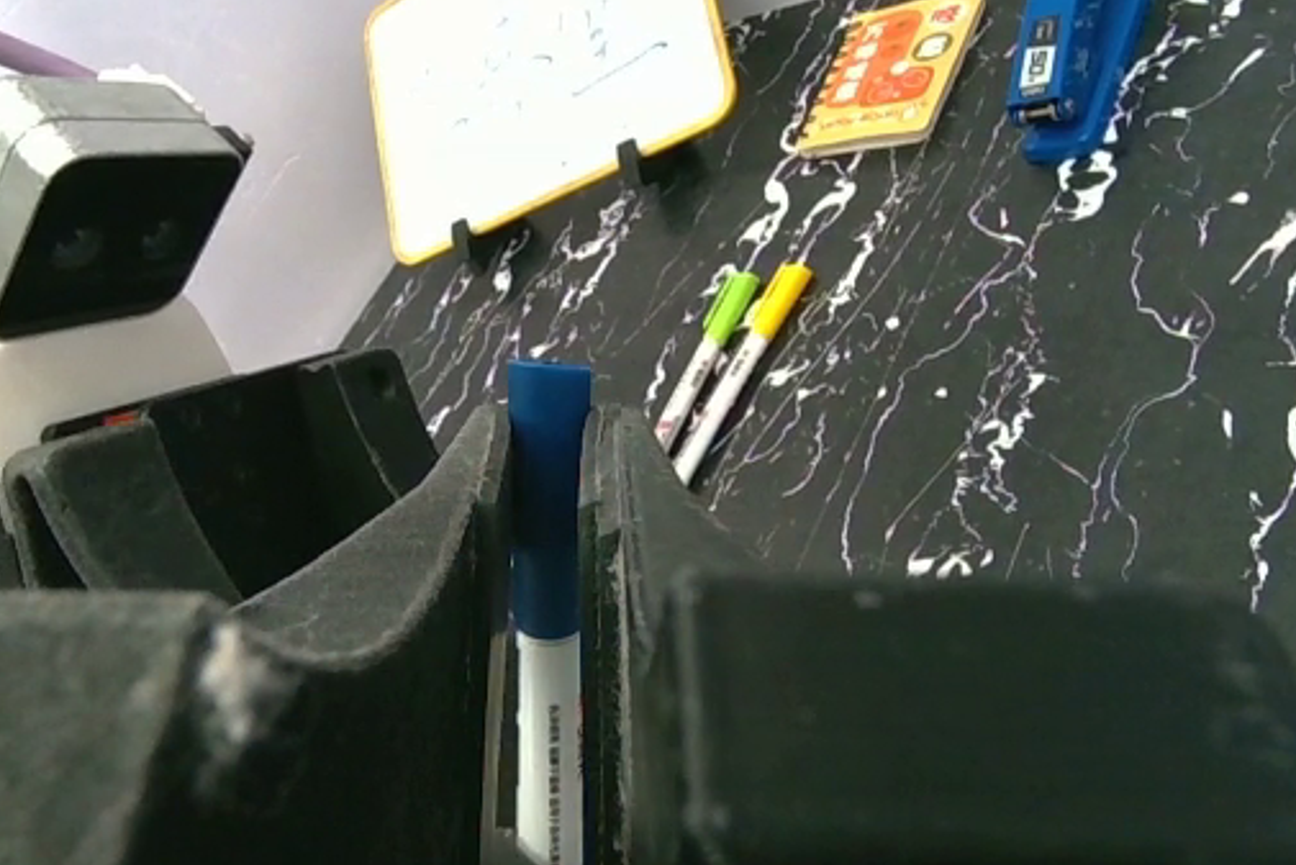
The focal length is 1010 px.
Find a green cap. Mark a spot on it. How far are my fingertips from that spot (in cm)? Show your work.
Where the fingertips would meet: at (557, 426), depth ≈ 14.9 cm
Green cap: at (740, 288), depth ≈ 49.9 cm
Ahead = object depth - fingertip depth = 49.9 - 14.9 = 35.0 cm
Right of the fingertips ≈ 7.1 cm
Down from the fingertips ≈ -2.8 cm
Distance = √(ahead² + right² + down²) = √(35.0² + 7.1² + (-2.8)²) = 35.8 cm
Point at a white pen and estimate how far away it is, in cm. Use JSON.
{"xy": [791, 278], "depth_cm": 47.8}
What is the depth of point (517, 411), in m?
0.141
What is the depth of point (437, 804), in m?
0.061
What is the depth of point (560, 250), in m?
0.663
